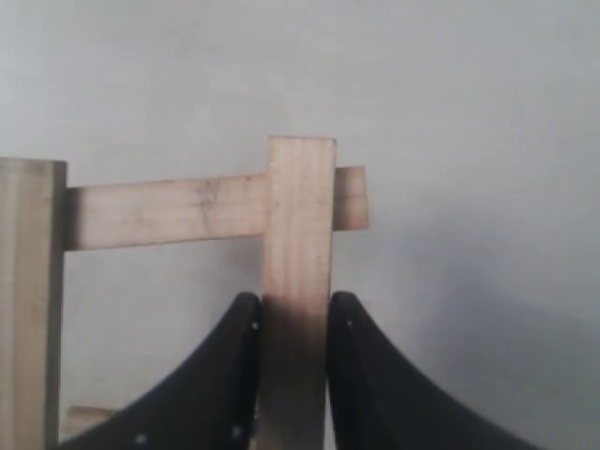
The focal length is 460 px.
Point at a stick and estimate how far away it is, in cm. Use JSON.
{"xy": [296, 274], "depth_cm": 10.7}
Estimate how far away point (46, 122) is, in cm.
22.2
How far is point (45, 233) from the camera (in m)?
0.108
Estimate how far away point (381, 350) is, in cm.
8.5
